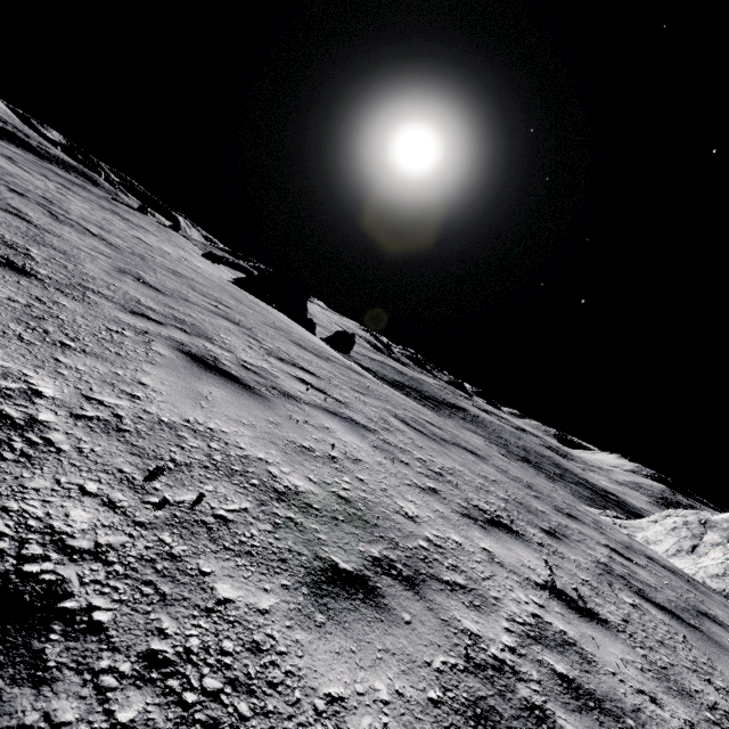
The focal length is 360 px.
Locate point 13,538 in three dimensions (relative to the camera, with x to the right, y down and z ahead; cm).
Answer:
(-113, 56, 117)

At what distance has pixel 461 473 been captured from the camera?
17.9 ft

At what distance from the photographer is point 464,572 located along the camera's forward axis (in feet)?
8.08

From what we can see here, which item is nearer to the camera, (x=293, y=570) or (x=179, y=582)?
(x=179, y=582)

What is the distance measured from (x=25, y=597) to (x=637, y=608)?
4940mm

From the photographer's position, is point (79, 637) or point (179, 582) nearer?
point (79, 637)

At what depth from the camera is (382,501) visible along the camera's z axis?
287 centimetres

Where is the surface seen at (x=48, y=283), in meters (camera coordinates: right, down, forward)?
(-3.32, -0.86, 3.83)

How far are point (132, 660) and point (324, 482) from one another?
1.69 m

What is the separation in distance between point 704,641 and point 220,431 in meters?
5.39

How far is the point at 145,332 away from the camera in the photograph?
3844mm

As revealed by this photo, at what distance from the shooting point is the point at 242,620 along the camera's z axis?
1.30 meters

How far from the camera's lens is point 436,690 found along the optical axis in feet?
4.71

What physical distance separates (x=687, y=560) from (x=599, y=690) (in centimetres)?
1557

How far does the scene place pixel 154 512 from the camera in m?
1.57

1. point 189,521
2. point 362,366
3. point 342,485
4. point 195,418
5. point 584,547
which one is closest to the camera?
point 189,521

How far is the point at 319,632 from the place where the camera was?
1416mm

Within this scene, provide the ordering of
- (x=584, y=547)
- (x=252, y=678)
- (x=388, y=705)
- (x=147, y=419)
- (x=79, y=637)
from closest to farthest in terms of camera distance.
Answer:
(x=79, y=637) → (x=252, y=678) → (x=388, y=705) → (x=147, y=419) → (x=584, y=547)

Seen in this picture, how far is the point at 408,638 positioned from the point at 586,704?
1.03 meters

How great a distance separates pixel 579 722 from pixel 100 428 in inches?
107

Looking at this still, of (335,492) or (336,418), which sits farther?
(336,418)

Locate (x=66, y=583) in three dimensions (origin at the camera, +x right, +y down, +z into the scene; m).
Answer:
(-0.91, 0.67, 1.12)

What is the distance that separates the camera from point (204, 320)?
6180 mm
